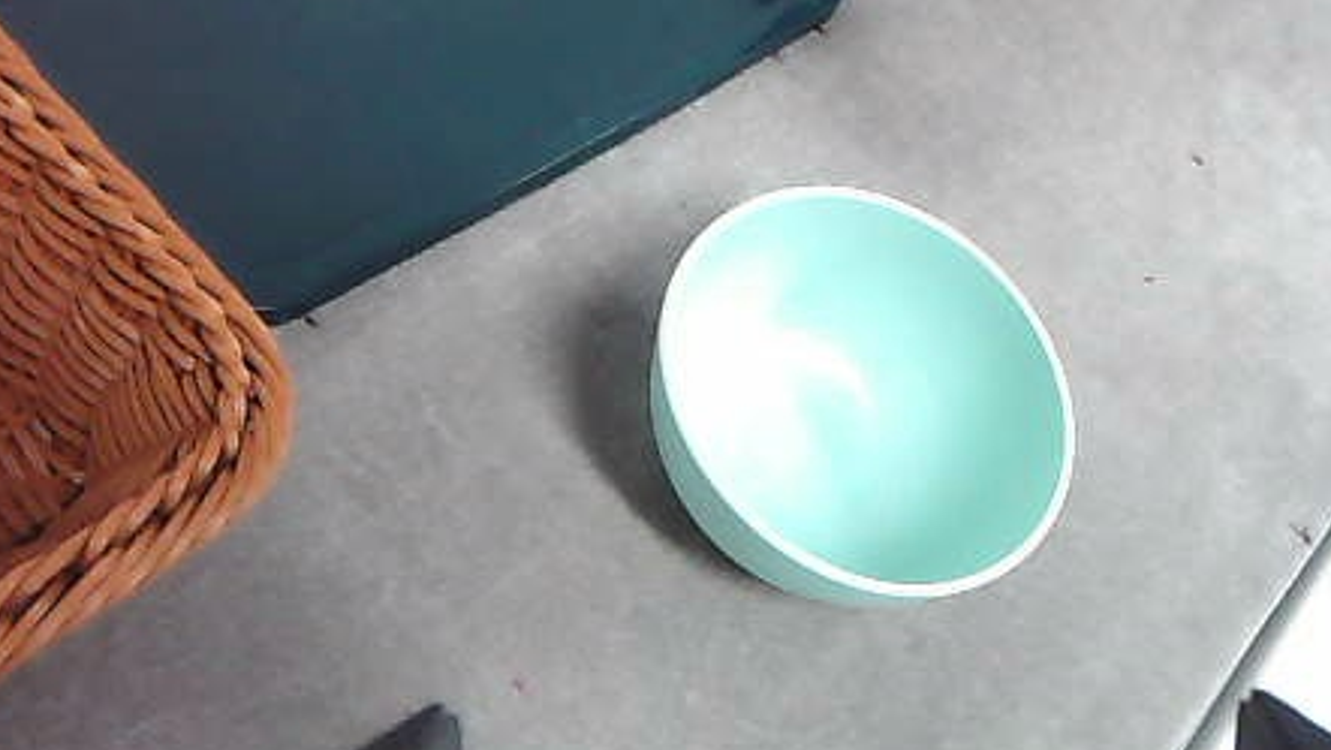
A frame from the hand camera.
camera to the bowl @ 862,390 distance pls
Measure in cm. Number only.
42.9
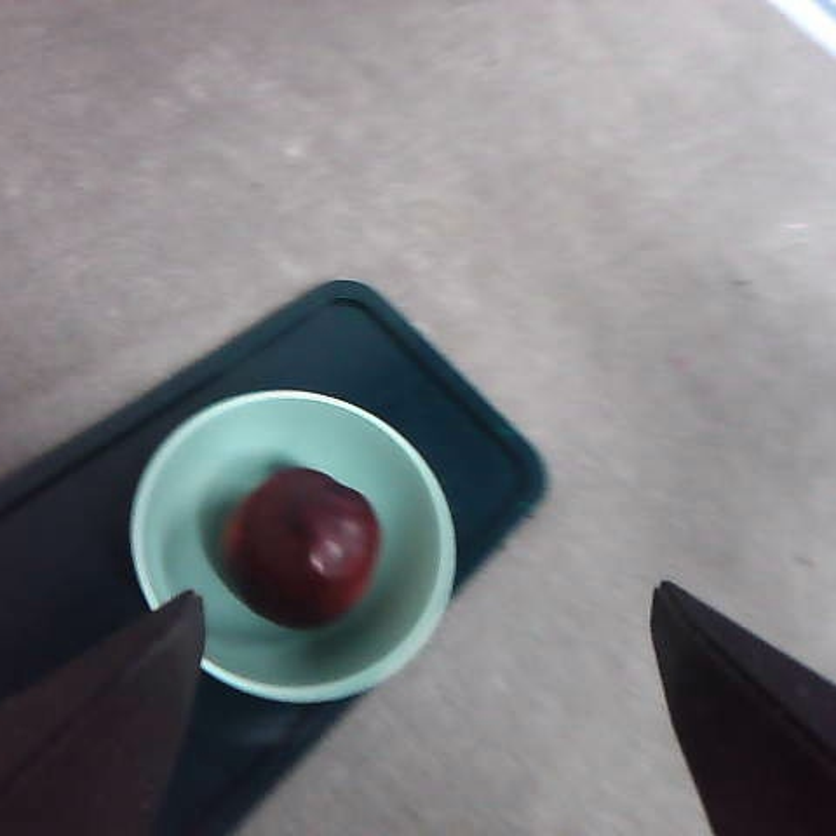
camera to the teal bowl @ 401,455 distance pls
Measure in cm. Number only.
34.0
